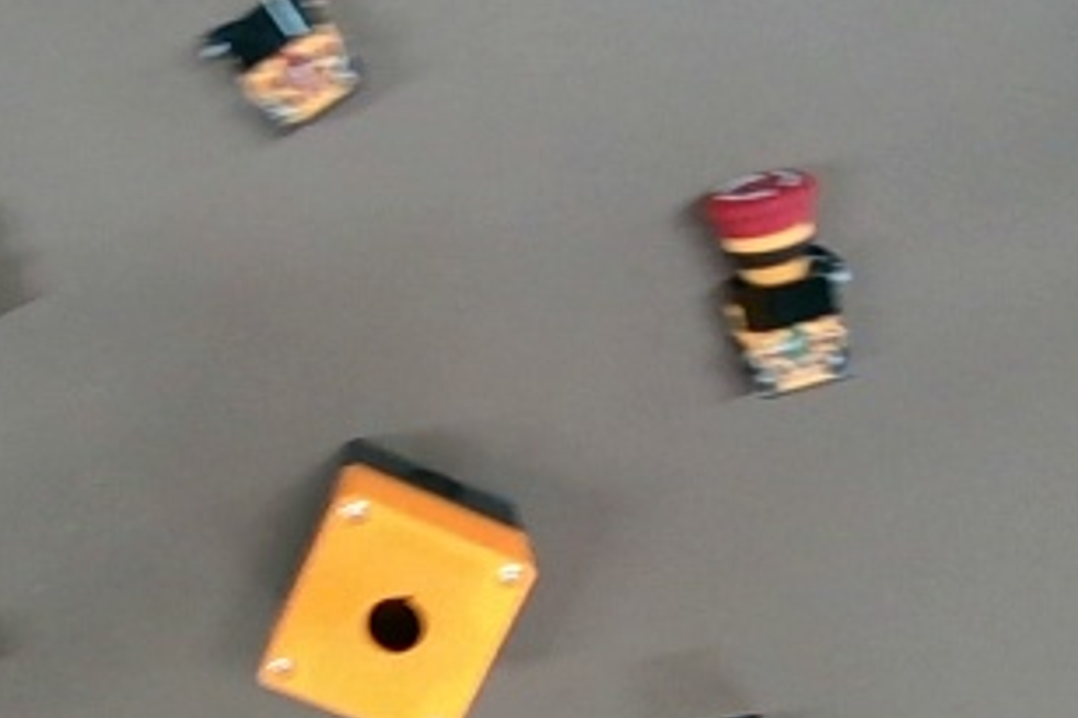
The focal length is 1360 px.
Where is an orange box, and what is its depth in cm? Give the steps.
Location: (414, 583)
Edge pixels: (306, 561), (503, 642)
Apparent size = √((503 − 306)² + (642 − 561)²) = 213 px
Actual size ≈ 7.4 cm
Distance = focal length × actual size / apparent size = 1360 × 7.4 / 213 = 47.2 cm
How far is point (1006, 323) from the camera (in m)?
0.504
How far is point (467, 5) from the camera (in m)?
0.477
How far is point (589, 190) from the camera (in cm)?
49.4
